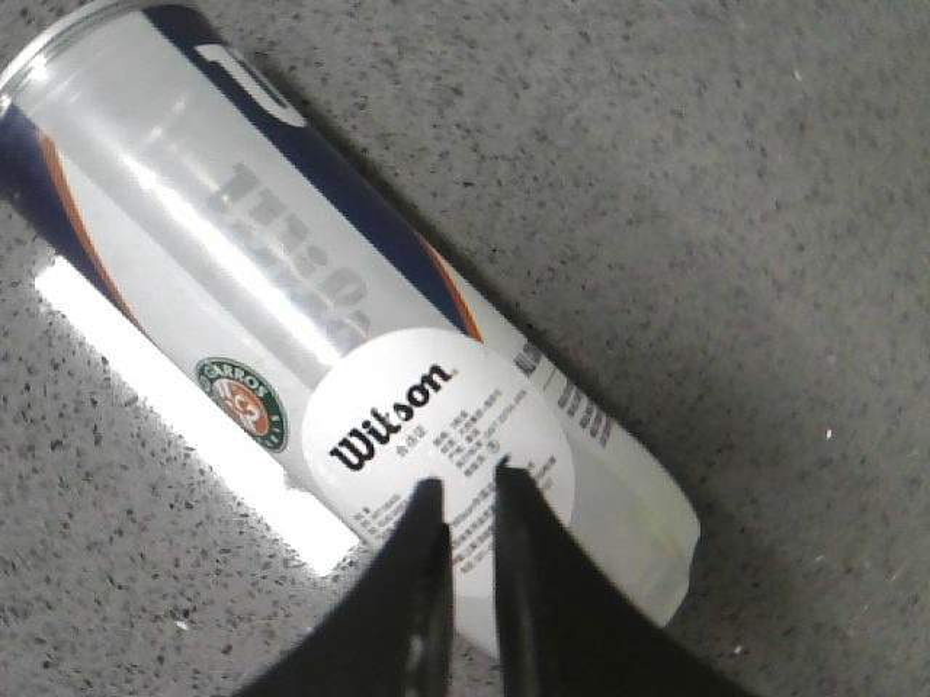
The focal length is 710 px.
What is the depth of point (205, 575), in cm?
22.0
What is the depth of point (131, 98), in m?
0.16
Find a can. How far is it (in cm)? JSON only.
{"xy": [160, 163], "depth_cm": 15.9}
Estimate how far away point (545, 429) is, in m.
0.17
